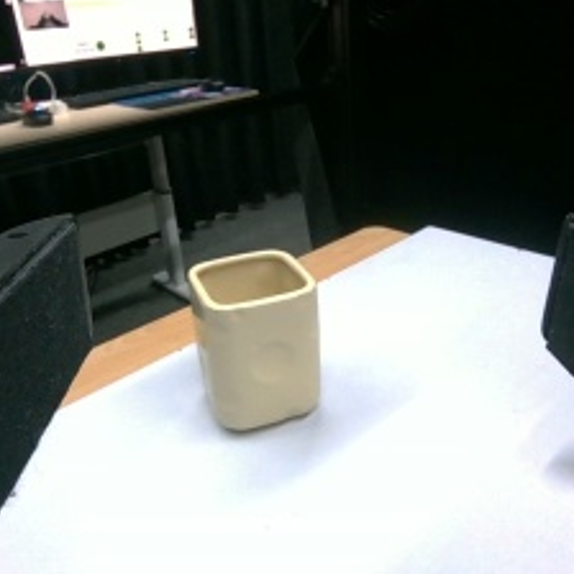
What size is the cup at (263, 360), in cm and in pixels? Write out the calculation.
Physical size ≈ 12.9 cm
Opposite edges: (247, 255), (273, 425)
Size in pixels = sqrt((273 - 247)^2 + (425 - 255)^2) = 172 px
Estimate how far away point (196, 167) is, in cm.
252.0
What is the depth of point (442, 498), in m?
0.344
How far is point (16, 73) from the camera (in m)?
1.540
